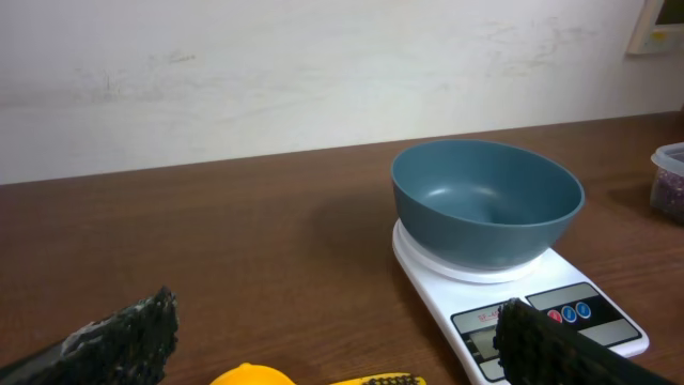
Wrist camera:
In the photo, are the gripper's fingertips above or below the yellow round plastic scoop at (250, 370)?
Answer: Above.
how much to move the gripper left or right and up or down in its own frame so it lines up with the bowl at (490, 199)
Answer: 6.5 inches right and 4.1 inches down.
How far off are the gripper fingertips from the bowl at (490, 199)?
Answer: 13.3 inches.
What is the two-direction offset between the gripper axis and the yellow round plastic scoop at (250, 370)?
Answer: 2.4 inches left and 5.3 inches down.
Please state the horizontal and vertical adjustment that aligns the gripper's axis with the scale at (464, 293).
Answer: 4.2 inches right and 5.5 inches down.
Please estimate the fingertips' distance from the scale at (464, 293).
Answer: 9.4 inches.
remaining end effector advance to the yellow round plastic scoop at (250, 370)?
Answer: 3.2 inches.
